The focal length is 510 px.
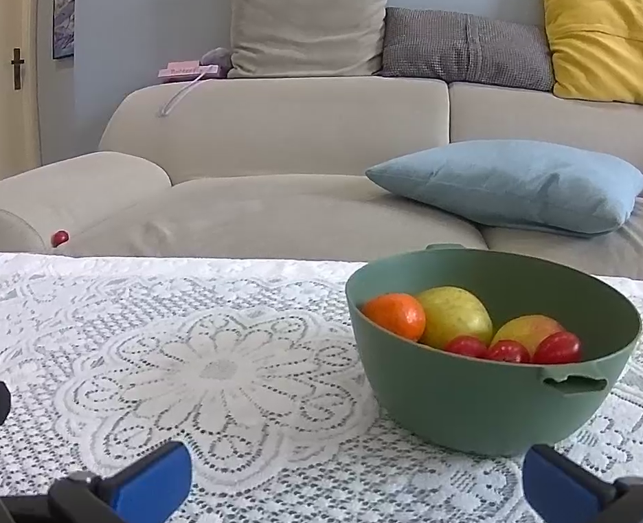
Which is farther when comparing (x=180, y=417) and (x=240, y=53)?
(x=240, y=53)

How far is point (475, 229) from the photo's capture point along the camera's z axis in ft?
2.782

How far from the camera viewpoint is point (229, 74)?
1.440m

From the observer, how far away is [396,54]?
135.5 cm

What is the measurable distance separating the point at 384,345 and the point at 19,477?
241 millimetres

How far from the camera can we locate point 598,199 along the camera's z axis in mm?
692

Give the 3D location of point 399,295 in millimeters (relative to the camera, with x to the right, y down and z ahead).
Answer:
(52, 23, 341)

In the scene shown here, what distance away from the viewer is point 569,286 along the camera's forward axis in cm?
36.6

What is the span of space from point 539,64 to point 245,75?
2.719ft

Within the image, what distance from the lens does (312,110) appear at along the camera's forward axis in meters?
1.337

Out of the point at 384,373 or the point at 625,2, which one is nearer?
the point at 384,373

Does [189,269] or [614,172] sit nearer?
[189,269]

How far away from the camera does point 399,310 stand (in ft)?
1.080

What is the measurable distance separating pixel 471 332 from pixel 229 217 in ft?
1.850

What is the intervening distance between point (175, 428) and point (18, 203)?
777mm

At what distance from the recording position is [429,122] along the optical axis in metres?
1.302

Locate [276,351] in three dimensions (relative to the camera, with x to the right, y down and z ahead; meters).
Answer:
(-0.038, 0.074, 0.424)

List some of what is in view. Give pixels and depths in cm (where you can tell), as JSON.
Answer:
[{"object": "green bowl", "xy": [493, 405], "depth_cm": 24.7}, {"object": "lace-covered table", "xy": [229, 371]}, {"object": "blue cushion", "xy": [510, 185], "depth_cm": 77.5}, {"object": "beige sofa", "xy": [297, 206], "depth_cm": 87.8}]
